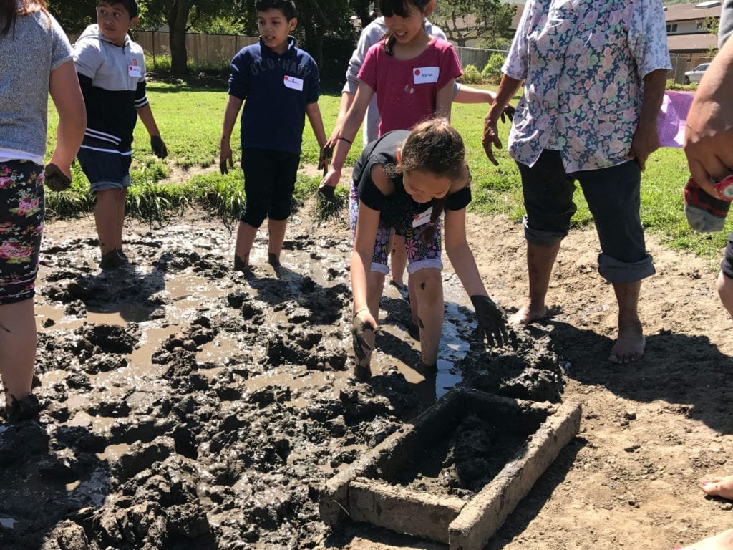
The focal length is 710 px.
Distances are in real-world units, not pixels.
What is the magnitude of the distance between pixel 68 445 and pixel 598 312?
3.49 m

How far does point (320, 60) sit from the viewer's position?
28.8m

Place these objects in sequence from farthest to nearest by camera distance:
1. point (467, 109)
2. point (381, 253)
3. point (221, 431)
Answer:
point (467, 109) → point (381, 253) → point (221, 431)

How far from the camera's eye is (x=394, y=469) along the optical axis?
3.18m

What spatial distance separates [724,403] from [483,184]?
14.2 feet

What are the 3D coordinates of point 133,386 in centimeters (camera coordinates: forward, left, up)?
(400, 131, -63)

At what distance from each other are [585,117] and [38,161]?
9.34ft

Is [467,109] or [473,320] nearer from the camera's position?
[473,320]

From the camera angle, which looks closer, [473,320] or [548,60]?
[548,60]

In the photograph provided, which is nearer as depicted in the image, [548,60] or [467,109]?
[548,60]

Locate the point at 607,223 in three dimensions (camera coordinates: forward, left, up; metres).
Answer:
(4.09, -1.39, 0.30)

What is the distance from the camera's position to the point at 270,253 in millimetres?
6105

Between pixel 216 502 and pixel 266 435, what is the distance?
19.6 inches

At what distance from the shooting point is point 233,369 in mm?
4223

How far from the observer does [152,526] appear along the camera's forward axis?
2.81 meters

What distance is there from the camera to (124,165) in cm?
586

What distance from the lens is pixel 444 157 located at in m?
3.32

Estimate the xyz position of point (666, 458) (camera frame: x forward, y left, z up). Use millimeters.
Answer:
(3164, -1334, -818)

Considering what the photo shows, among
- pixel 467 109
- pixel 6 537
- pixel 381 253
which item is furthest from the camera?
pixel 467 109

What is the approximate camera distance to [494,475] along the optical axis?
3.12 m

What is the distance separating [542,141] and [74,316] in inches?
131

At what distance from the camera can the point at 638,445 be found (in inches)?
130

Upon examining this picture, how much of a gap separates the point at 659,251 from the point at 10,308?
441 cm
